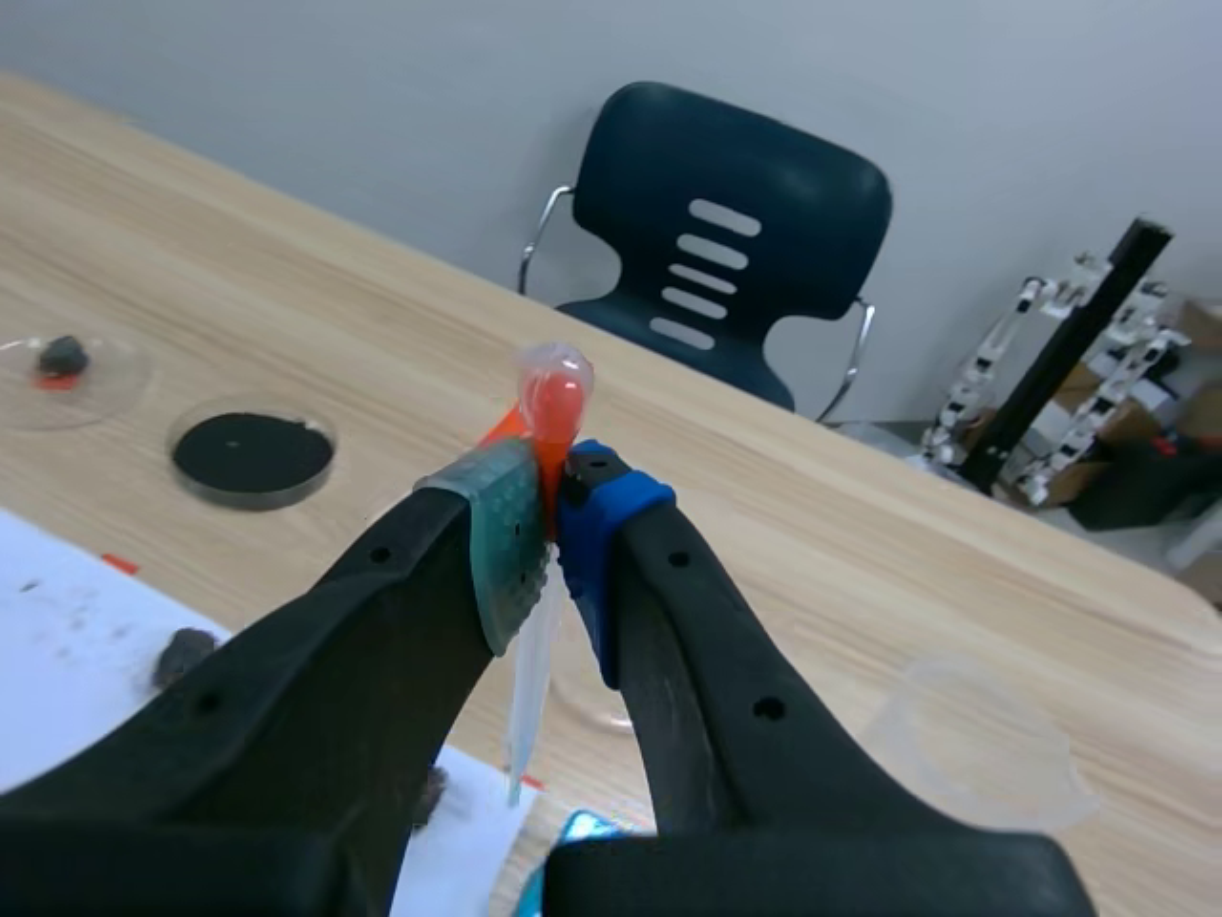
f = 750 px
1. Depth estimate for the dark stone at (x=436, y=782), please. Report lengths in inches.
12.0
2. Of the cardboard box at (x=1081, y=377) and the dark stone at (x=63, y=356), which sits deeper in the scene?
cardboard box
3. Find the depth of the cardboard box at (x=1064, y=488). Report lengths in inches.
79.3
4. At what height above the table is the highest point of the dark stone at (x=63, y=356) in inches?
0.7
